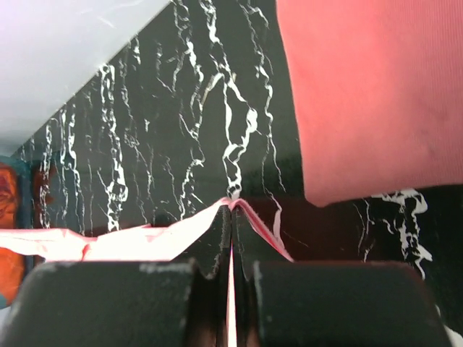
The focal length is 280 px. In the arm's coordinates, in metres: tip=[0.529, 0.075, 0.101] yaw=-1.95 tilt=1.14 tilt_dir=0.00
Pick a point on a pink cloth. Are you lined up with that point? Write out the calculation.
Pink cloth: at (375, 64)
Where the gripper would land if lowered vertically: (303, 213)
Error right in the image ≈ 0.073 m
Error up in the image ≈ 0.059 m
Image right, in the arm's axes = (cos(yaw), sin(yaw)) = (cos(-1.95), sin(-1.95)) = (-0.370, -0.929)
Image up, in the arm's axes = (-sin(yaw), cos(yaw)) = (0.929, -0.370)
Move = error right × image right + error up × image up = 0.073 × (-0.370, -0.929) + 0.059 × (0.929, -0.370) = (0.028, -0.090) m
Goal = tip + move = (0.529, 0.075) + (0.028, -0.090) = (0.557, -0.015) m
Distance to move = √(0.028² + (-0.090)²) = 0.094 m
Lined up (within 0.02 m)? 0.094 ≥ 0.02, so no
